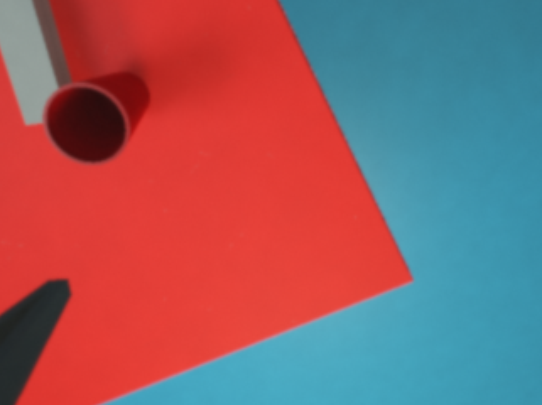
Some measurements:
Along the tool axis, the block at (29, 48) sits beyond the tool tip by 36.9 cm.
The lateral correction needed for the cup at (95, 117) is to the left.
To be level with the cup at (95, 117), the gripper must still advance 36.5 cm.
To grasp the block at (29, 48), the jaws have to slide left.
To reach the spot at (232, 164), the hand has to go left.
